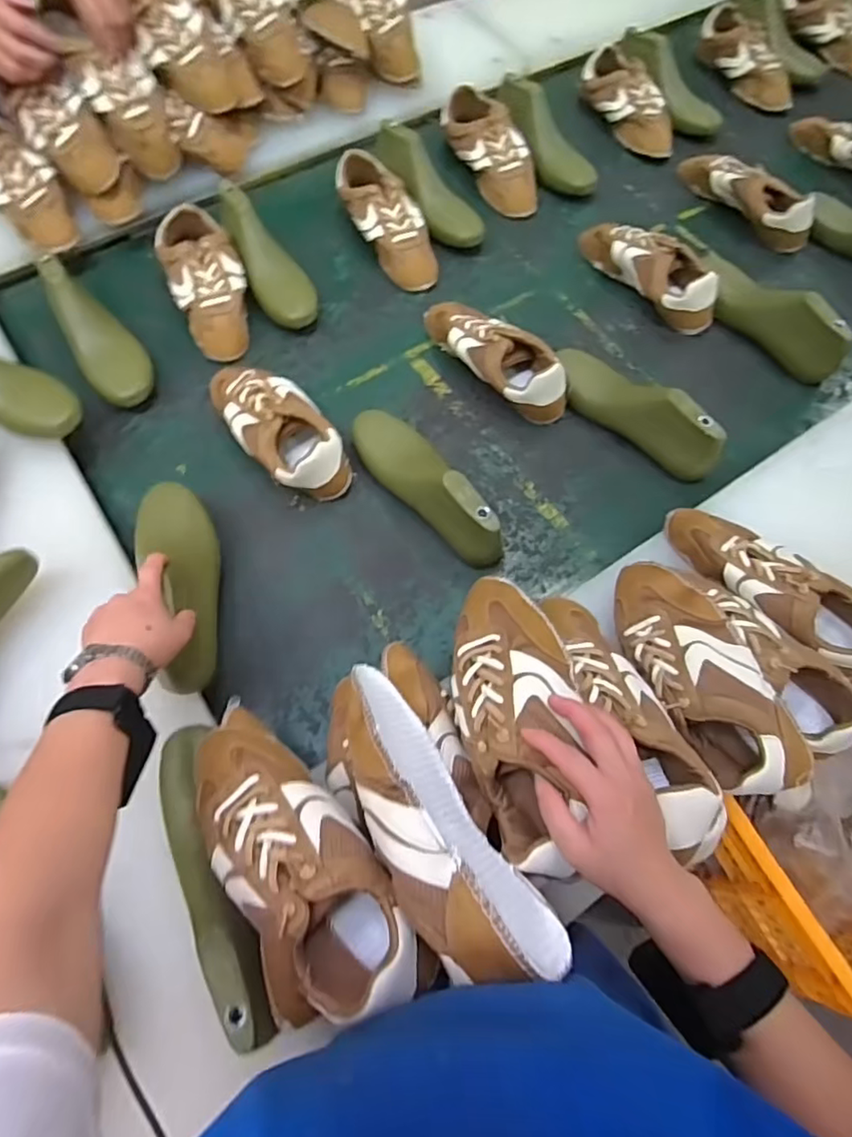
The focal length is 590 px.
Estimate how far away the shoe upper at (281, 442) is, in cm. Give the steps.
Opposite edges: (220, 369), (345, 494)
True size ~ 22.3 cm
Apparent size = sqrt((345 - 220)**2 + (494 - 369)**2) = 177 px
Depth = focal length * true size / apparent size = 590 * 22.3 / 177 = 74.3 cm
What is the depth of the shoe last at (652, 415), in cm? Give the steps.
Opposite edges: (558, 353), (718, 461)
True size ~ 25.0 cm
Apparent size = sqrt((718 - 558)**2 + (461 - 353)**2) = 193 px
Depth = focal length * true size / apparent size = 590 * 25.0 / 193 = 76.4 cm
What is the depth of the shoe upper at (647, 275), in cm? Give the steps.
Opposite edges: (588, 229), (711, 325)
True size ~ 23.6 cm
Apparent size = sqrt((711 - 588)**2 + (325 - 229)**2) = 156 px
Depth = focal length * true size / apparent size = 590 * 23.6 / 156 = 89.3 cm
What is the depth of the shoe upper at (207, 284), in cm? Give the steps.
Opposite edges: (177, 206), (239, 360)
True size ~ 23.7 cm
Apparent size = sqrt((239 - 177)**2 + (360 - 206)**2) = 166 px
Depth = focal length * true size / apparent size = 590 * 23.7 / 166 = 84.2 cm
